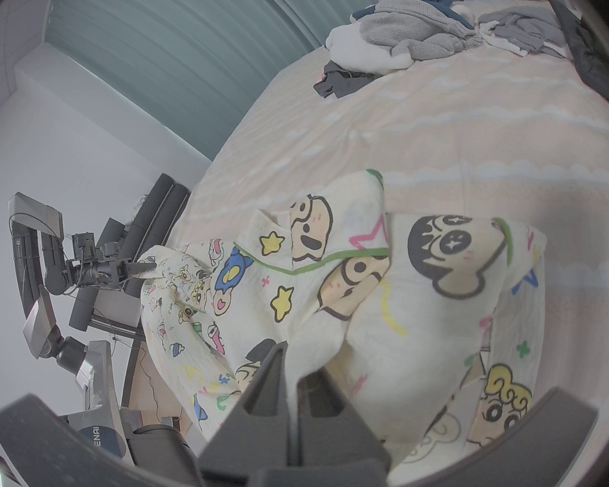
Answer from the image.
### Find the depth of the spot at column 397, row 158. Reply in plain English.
The camera is 15.8cm from the spot at column 397, row 158.

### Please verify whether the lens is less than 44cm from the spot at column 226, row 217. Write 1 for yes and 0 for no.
1

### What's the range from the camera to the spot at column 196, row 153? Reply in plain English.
Its depth is about 184.1cm.

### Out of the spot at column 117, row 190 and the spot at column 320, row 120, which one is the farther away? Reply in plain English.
The spot at column 117, row 190, it's more distant.

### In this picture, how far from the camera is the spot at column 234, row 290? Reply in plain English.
15.4cm, roughly.

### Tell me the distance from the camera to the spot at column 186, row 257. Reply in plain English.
Roughly 27.4cm from the viewpoint.

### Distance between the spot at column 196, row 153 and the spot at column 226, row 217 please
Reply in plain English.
The distance is about 212.5cm.

